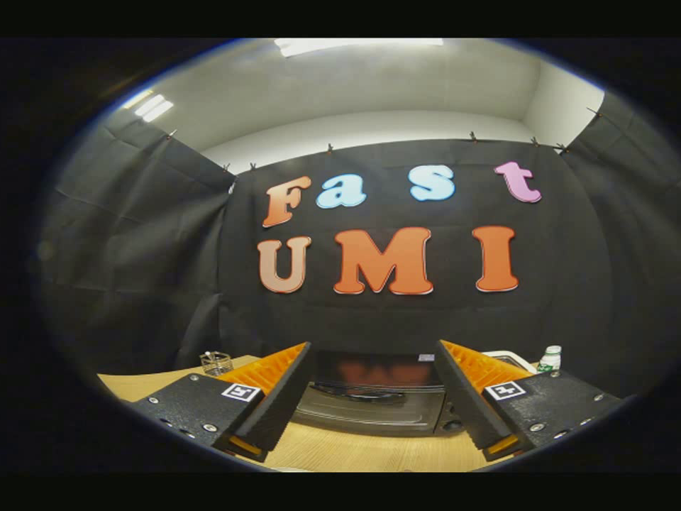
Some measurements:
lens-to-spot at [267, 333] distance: 94 cm
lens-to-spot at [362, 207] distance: 89 cm
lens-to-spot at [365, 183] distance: 92 cm
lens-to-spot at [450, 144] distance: 84 cm
